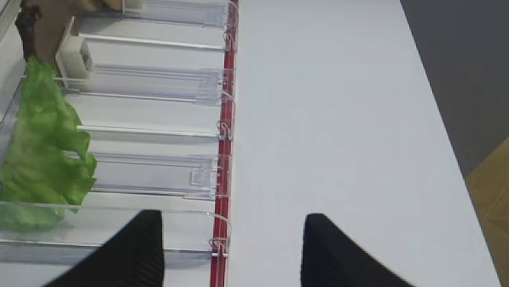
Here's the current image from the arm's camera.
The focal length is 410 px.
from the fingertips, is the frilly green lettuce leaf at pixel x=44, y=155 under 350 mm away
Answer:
yep
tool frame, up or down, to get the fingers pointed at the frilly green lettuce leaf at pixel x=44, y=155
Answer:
down
